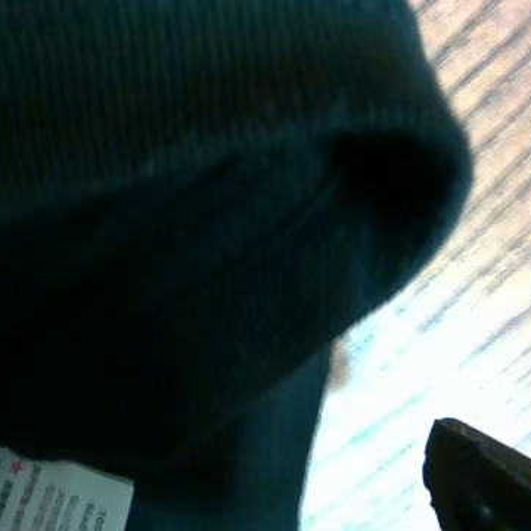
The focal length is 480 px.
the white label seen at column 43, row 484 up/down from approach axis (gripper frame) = down 1.4 centimetres
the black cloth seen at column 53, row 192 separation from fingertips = 5.4 centimetres
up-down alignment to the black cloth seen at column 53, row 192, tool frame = up 4.6 centimetres
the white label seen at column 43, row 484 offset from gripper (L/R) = left 3.2 centimetres
